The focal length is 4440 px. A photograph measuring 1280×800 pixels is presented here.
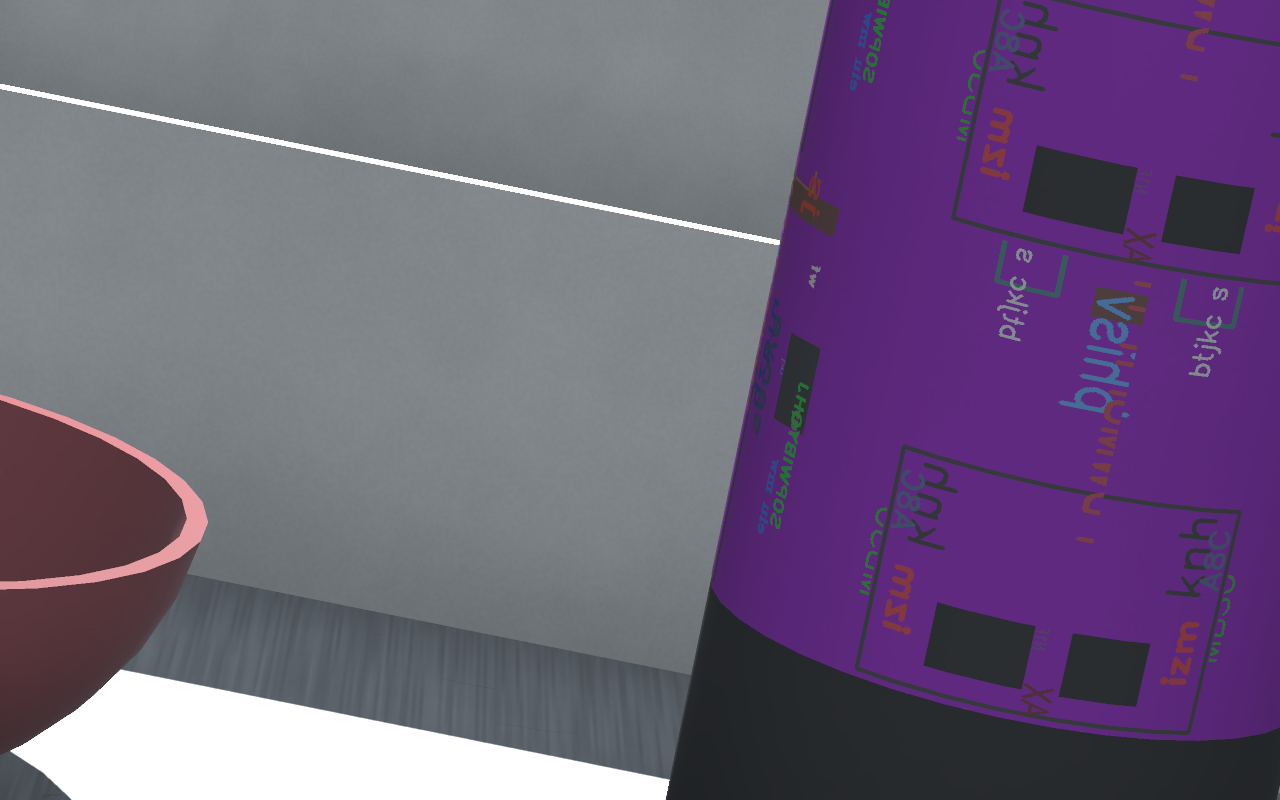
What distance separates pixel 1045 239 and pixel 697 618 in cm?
16.7

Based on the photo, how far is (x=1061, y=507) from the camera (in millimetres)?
603

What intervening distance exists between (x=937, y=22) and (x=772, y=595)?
0.085m

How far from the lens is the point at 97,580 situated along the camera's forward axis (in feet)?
1.907

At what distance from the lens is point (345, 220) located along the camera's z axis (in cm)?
73.4

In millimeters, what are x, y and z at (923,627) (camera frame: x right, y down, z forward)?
(39, 31, 610)

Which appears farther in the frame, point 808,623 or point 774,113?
point 774,113

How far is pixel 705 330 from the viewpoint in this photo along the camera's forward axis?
73.5cm

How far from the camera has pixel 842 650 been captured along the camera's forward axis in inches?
24.25

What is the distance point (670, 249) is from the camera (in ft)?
2.403

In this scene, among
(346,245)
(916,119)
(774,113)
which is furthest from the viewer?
(774,113)

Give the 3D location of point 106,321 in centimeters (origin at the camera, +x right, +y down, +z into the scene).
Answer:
(-8.9, -1.3, 73.9)

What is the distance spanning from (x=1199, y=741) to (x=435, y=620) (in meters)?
0.172

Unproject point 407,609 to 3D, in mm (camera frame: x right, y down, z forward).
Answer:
(-39, 35, 747)

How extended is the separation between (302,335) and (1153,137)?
194mm

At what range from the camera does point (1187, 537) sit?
606 millimetres

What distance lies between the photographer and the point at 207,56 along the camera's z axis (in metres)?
1.129

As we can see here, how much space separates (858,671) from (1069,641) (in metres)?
0.030

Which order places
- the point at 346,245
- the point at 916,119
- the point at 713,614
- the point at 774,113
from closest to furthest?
the point at 916,119, the point at 713,614, the point at 346,245, the point at 774,113

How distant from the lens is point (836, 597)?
0.616 metres

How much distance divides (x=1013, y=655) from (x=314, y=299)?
0.175 m
